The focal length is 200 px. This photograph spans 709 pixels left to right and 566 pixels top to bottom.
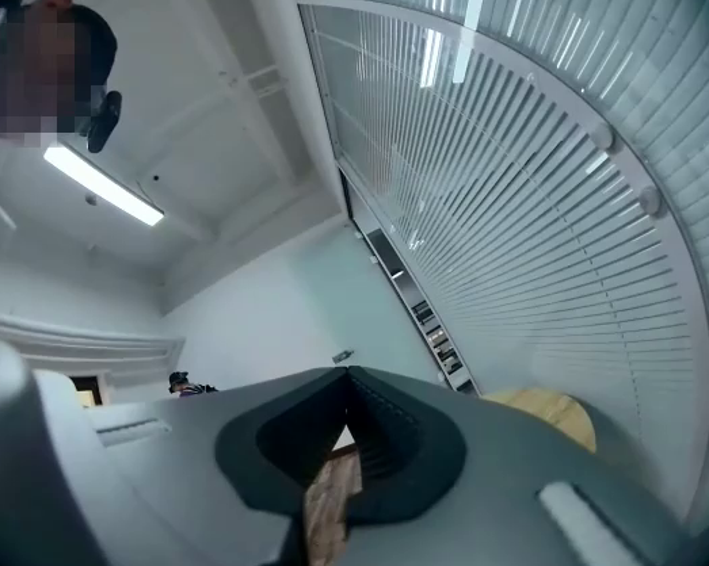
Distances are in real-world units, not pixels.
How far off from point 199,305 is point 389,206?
2.684 m

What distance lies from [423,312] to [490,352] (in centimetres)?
138.2

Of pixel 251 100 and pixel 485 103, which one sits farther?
pixel 251 100

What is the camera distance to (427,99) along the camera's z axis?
15.83 inches

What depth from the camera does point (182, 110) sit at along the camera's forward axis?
1.104m

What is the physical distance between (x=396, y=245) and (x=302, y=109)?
1435mm

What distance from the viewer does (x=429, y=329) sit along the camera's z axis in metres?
2.064

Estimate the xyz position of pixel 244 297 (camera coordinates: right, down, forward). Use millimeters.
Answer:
(-1307, 184, 2261)

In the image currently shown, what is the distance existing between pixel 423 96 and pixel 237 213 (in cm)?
290.3

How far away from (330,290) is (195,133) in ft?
7.028

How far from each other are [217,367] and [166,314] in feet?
4.174

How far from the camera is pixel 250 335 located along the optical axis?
85.45 inches

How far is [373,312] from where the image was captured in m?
2.061

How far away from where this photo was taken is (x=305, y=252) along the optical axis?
2.262m

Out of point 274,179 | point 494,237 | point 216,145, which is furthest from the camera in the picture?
point 274,179

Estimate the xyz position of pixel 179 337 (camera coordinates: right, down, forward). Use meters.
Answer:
(-2.413, 0.807, 2.282)

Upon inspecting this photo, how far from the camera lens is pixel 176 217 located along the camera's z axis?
1808 millimetres

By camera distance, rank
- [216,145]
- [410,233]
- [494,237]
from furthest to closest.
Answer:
[216,145] → [410,233] → [494,237]

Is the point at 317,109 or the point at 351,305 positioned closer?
the point at 317,109

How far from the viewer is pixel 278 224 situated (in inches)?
98.71

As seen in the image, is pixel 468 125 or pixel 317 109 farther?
pixel 317 109

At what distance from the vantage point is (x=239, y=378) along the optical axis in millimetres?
2096

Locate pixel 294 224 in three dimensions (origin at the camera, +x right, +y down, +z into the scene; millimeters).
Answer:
(-762, -749, 2474)
